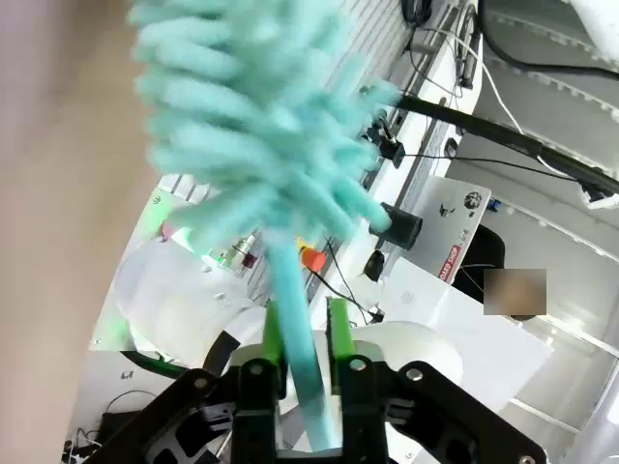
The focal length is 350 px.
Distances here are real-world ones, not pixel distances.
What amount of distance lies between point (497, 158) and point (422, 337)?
8.582ft

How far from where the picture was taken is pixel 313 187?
0.10 meters

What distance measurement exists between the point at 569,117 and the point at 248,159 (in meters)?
3.12

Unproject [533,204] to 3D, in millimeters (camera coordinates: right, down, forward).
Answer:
(1662, -244, 2248)

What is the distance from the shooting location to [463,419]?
0.08 metres

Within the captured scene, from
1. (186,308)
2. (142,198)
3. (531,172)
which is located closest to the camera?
(142,198)

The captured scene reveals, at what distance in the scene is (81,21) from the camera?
139mm

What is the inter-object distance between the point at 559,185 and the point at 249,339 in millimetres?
2733

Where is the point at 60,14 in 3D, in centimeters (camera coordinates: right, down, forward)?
(-13.5, -12.0, 12.6)

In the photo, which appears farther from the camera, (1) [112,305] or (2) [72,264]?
(1) [112,305]

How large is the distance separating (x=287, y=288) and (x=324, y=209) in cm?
2.8

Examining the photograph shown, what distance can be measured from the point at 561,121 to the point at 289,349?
307.3 centimetres

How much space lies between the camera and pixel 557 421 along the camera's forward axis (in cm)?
185.5

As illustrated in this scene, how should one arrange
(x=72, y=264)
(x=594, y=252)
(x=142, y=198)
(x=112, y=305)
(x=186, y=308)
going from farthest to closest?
(x=594, y=252) → (x=112, y=305) → (x=186, y=308) → (x=142, y=198) → (x=72, y=264)

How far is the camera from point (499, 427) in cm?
7.5

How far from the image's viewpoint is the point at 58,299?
201 millimetres

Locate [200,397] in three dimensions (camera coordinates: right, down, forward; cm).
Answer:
(-3.2, 4.7, 9.1)

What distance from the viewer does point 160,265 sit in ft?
1.32

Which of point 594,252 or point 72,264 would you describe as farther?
point 594,252

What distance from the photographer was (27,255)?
170 millimetres

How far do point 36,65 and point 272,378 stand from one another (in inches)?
7.62

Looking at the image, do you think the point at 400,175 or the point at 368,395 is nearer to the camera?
the point at 368,395

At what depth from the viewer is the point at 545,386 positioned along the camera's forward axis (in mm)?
1966
